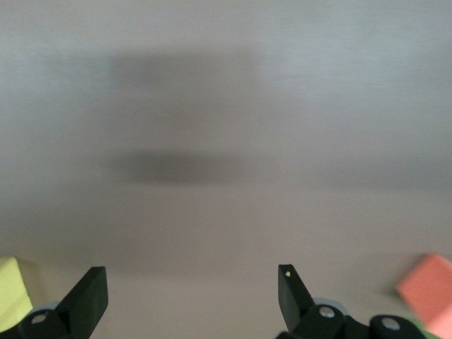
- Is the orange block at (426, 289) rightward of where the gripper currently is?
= yes
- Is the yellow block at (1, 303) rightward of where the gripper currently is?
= no
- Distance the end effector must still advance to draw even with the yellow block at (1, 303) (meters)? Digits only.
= 0.181
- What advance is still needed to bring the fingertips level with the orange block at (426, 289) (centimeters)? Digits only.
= 12.7
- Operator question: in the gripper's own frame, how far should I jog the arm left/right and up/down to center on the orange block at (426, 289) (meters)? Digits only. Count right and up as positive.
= (0.235, -0.088)
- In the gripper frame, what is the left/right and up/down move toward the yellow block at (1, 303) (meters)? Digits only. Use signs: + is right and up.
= (-0.249, -0.135)
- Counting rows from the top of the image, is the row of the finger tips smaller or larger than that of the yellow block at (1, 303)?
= smaller
